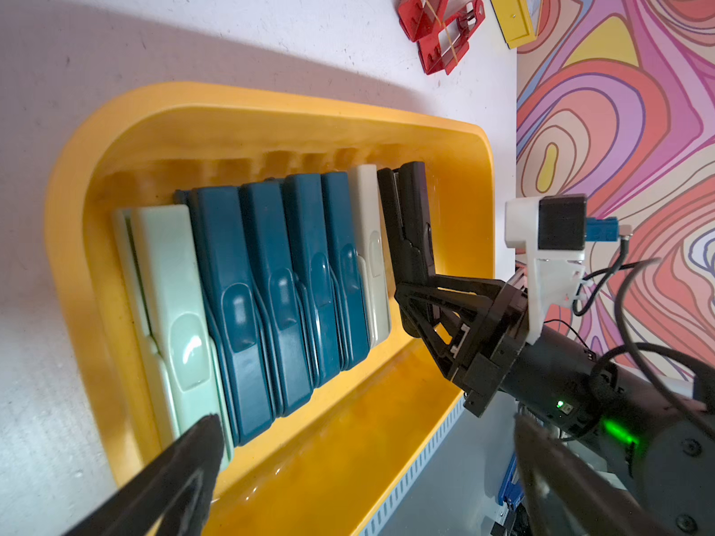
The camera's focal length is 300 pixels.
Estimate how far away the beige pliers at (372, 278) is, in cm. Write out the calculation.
Real size ≈ 13.4 cm
Edge pixels: (361, 165), (379, 343)
Size in the image = sqrt((379 - 361)^2 + (343 - 165)^2) = 179 px
Depth = focal length * real size / size in the image = 300 * 13.4 / 179 = 22.5 cm
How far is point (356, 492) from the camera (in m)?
0.210
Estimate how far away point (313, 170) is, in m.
0.226
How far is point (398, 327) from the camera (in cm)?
33.1
